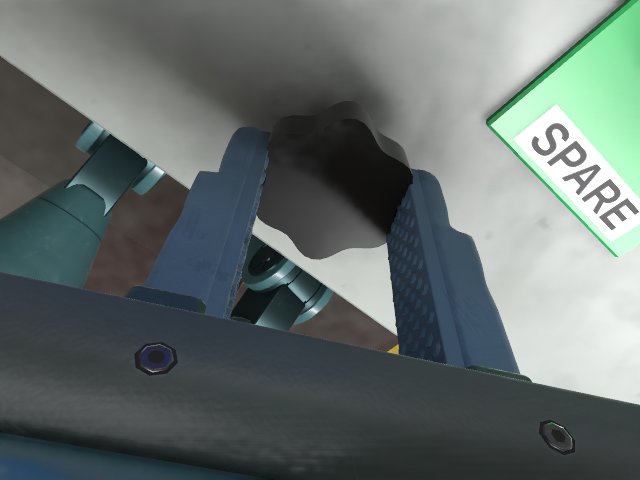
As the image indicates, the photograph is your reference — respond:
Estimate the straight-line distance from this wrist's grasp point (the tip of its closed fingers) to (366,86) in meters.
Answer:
0.034

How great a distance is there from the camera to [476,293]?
10.6cm

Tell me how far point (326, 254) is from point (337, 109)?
0.042 m

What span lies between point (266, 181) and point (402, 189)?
0.037m

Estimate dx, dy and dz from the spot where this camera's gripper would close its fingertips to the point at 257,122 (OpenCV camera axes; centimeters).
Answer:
(-2.4, -2.1, 1.9)

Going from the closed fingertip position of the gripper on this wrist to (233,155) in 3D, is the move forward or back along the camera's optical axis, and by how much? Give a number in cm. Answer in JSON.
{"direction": "back", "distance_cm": 2.5}

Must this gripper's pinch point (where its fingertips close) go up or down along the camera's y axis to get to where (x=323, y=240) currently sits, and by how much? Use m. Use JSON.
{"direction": "down", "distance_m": 0.018}

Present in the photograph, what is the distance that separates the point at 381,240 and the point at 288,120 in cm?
4.3

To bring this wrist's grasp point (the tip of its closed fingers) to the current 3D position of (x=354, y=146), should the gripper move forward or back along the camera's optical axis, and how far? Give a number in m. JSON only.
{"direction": "back", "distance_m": 0.018}

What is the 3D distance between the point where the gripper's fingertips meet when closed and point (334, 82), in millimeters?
33

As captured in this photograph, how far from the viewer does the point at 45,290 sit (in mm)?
63

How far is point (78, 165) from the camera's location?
45.85 inches

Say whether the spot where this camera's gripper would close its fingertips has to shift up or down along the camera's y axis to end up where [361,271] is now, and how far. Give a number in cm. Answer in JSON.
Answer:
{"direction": "down", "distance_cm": 3.1}

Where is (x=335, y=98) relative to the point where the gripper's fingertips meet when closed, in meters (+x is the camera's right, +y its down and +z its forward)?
(0.002, -0.027, 0.014)

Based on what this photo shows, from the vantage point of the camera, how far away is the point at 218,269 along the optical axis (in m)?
0.093

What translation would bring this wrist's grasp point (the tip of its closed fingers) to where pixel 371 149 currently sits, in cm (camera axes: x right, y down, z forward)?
(1.0, -0.6, -1.8)

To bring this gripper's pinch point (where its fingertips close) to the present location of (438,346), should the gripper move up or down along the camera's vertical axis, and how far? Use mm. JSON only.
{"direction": "down", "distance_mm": 38}

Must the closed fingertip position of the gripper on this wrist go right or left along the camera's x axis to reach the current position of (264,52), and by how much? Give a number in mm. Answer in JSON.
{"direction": "left", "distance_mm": 20}

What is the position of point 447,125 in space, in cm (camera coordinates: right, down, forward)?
(4.2, -3.8, 16.9)

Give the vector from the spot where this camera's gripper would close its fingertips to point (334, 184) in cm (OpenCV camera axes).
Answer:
(0.1, 0.3, -1.2)
